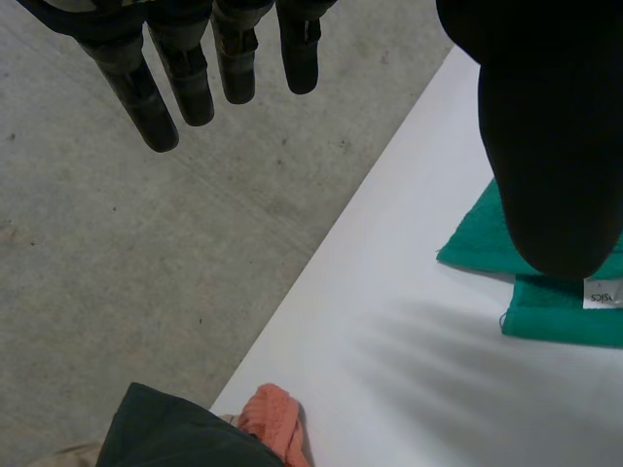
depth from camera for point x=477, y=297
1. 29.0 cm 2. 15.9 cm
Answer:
1. 29.0 cm
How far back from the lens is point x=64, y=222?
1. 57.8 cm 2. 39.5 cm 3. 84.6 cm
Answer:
1. 57.8 cm
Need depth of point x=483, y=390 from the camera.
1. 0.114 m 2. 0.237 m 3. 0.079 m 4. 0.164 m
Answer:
2. 0.237 m
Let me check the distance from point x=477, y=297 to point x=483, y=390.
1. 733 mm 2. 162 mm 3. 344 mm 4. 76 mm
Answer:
4. 76 mm
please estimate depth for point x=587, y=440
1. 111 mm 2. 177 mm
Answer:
2. 177 mm
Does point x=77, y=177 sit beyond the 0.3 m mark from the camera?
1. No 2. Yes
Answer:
2. Yes
